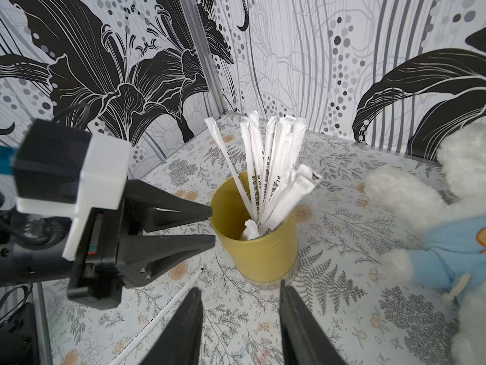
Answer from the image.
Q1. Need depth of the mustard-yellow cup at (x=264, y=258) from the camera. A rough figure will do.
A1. 10 in

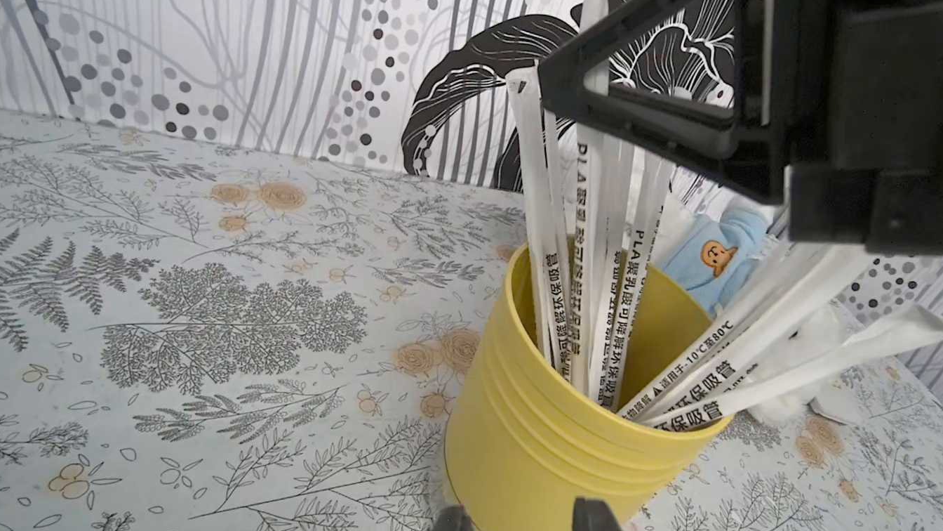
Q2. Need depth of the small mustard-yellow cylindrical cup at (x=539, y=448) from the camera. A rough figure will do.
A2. 8 in

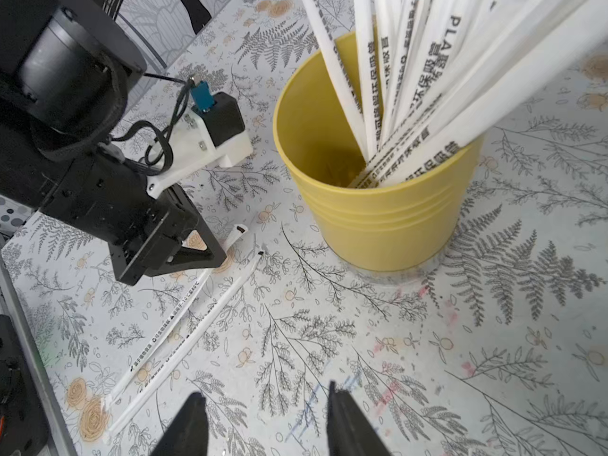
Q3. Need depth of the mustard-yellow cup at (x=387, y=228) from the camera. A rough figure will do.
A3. 7 in

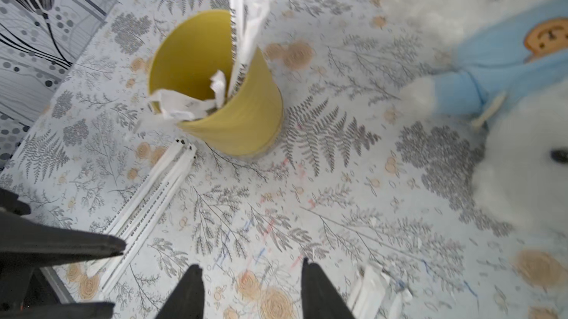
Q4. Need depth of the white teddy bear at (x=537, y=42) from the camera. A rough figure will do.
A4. 8 in

